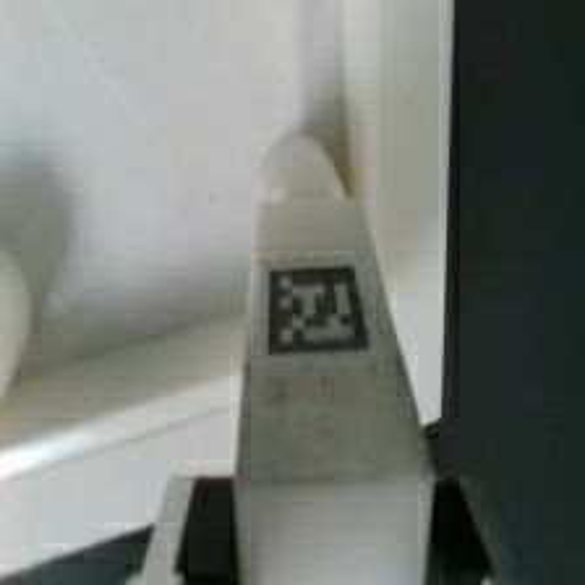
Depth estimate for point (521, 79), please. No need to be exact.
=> 15 cm
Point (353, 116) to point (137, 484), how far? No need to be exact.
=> 10 cm
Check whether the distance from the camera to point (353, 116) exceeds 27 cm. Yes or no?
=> no
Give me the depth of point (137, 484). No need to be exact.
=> 15 cm
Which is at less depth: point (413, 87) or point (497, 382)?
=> point (413, 87)
